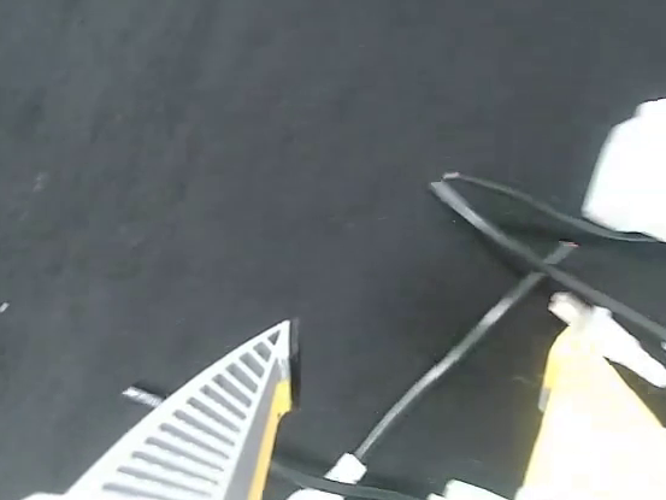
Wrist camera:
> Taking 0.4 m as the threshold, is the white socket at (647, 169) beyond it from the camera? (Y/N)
N.
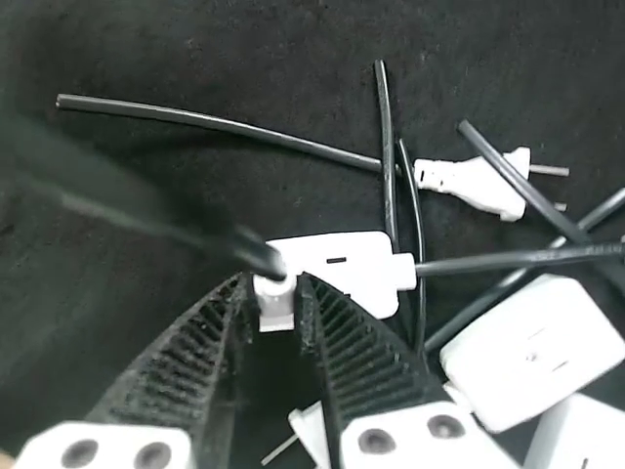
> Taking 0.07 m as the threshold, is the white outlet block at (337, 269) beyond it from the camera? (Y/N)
Y.
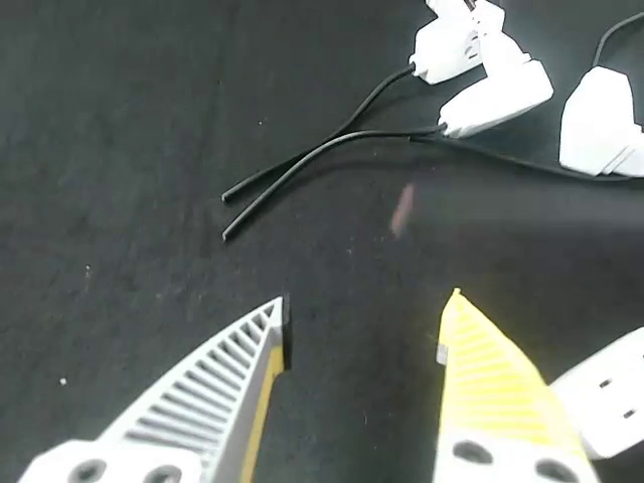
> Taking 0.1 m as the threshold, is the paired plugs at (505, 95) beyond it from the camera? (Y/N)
Y.
